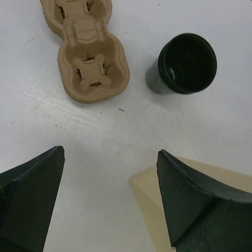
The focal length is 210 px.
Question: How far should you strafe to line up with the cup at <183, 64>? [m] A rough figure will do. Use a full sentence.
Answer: Centering the tool tip on the cup at <183, 64> calls for a sideways translation of 0.12 m right.

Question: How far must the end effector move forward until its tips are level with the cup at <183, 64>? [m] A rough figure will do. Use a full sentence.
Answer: Measured along the approach axis, the fingertips are short of the cup at <183, 64> by 0.24 m.

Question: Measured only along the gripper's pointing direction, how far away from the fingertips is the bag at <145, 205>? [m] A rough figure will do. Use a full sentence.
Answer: Along where the gripper points, the separation between its tips and the bag at <145, 205> is 0.06 m.

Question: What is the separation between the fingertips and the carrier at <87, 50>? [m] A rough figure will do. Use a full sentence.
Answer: The carrier at <87, 50> lies roughly 0.24 m from the fingertips.

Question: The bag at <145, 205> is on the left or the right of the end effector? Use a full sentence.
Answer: To line up with the bag at <145, 205>, the gripper must shift right.

